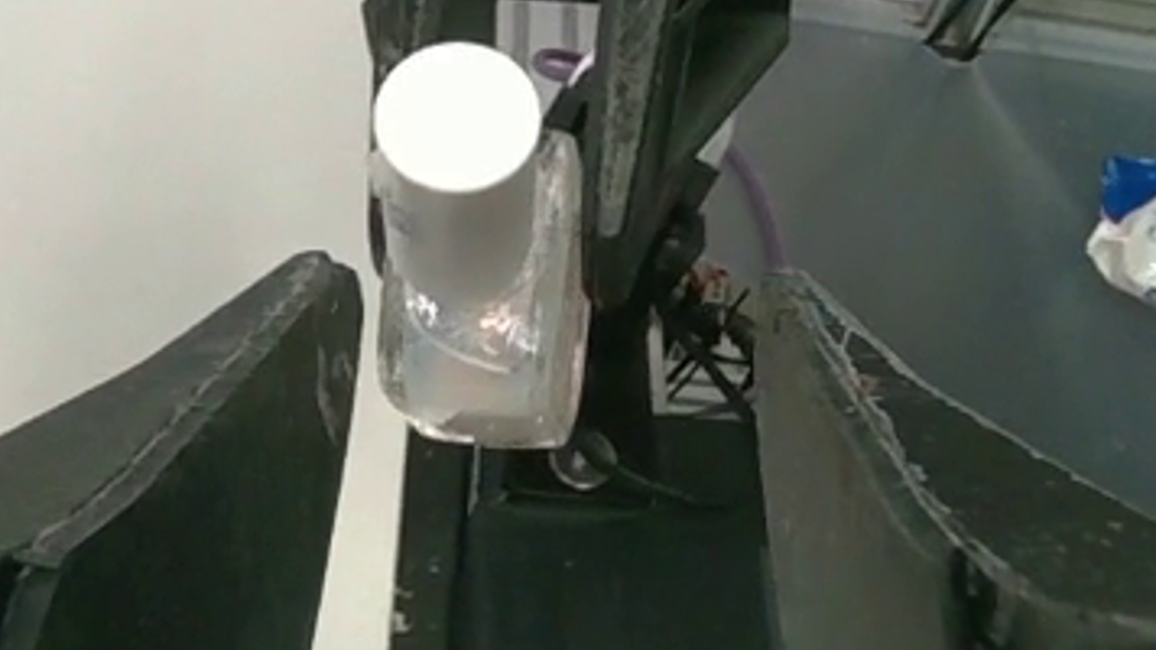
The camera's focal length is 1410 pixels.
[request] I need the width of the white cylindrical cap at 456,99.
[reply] 13 mm
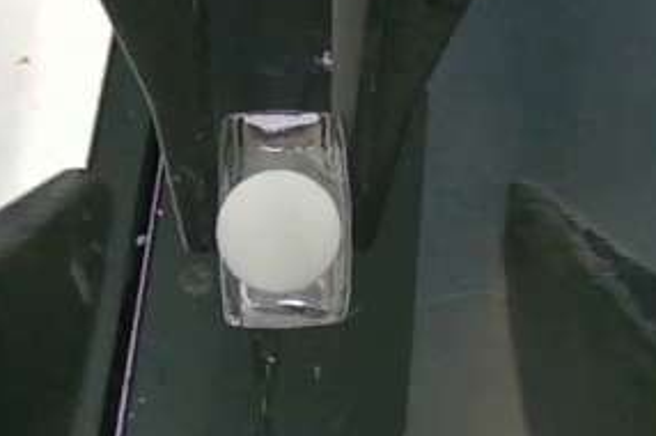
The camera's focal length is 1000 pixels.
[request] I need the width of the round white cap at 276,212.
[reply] 15 mm
